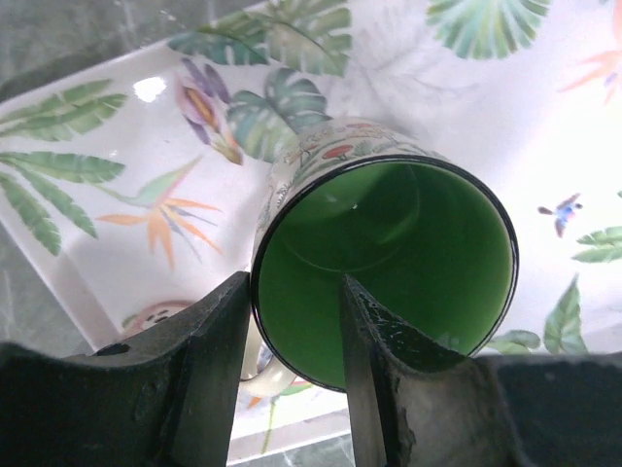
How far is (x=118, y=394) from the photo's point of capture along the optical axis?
0.166 feet

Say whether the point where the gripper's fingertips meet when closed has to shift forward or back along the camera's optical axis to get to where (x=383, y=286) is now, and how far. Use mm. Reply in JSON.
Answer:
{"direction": "forward", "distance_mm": 52}

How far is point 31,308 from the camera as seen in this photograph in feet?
0.877

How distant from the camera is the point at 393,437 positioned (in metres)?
0.063

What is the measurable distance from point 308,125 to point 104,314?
0.193m

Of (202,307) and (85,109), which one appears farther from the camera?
(85,109)

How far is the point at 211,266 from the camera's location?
25.6 cm

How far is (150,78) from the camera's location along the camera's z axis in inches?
8.20

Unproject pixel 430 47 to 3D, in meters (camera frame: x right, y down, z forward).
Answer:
(0.067, -0.105, 0.211)

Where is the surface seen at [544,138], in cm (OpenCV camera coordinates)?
(14.7, -6.1, 23.7)

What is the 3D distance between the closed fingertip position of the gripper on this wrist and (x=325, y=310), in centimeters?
4.5

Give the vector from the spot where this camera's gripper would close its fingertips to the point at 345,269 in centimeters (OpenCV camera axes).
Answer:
(1.9, 0.1, 7.3)

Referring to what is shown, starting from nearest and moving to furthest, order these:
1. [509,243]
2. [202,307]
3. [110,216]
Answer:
[202,307], [509,243], [110,216]

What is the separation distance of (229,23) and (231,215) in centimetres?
10.8

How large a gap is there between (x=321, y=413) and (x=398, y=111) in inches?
9.78

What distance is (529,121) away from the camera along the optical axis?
9.11 inches

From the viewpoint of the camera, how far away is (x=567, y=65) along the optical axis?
221 mm

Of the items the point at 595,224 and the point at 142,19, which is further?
the point at 595,224

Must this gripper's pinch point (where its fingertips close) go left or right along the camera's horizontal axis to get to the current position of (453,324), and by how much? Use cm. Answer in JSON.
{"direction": "right", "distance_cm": 5.9}

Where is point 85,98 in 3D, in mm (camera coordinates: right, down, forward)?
(-125, -76, 210)

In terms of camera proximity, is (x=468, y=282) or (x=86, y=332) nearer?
(x=468, y=282)

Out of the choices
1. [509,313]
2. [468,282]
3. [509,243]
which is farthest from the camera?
[509,313]

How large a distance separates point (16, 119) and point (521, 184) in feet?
1.003

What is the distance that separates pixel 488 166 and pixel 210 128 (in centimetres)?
17.4

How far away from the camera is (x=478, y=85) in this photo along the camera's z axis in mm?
221

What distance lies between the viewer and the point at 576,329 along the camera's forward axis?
30.4 centimetres

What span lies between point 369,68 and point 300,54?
0.129 feet
